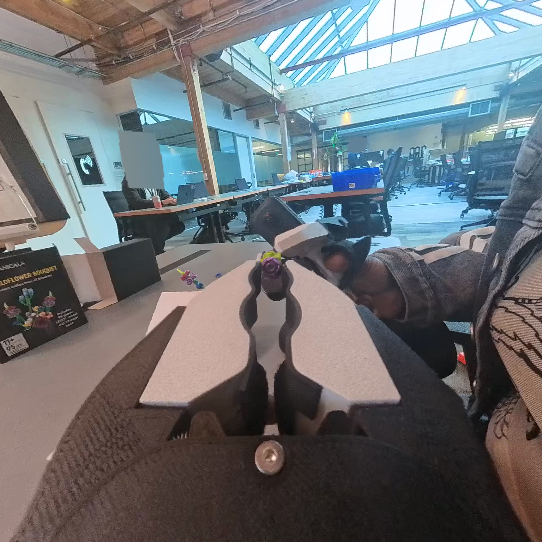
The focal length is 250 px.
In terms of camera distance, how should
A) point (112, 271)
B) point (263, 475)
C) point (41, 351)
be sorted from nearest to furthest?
point (263, 475)
point (41, 351)
point (112, 271)

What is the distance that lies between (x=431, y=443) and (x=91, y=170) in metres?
5.973

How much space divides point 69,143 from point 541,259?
233.10 inches

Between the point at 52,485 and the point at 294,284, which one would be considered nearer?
the point at 52,485

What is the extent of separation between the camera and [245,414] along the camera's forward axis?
20.8 centimetres

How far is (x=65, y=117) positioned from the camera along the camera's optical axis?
4361 mm

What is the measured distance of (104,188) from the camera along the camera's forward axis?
4.901 meters

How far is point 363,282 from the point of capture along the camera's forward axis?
252mm

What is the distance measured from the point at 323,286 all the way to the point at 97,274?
0.524m

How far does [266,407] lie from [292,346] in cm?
17.4

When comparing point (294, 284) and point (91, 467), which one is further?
point (294, 284)

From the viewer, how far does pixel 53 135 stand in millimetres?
4199

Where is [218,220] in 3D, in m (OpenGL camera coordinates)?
(-0.734, 0.705, -3.655)

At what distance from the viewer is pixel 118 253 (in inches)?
19.47

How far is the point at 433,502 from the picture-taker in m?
0.041

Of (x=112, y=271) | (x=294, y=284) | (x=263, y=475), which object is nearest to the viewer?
(x=263, y=475)

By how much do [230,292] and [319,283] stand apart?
37mm

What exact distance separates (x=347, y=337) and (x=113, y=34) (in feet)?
20.587

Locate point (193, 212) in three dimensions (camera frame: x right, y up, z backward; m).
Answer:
(-0.817, 0.613, -2.749)

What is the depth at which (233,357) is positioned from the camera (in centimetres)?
7.4

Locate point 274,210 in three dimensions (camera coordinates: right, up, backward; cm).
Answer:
(0.4, 6.6, -28.5)

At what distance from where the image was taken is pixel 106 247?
49.4 cm
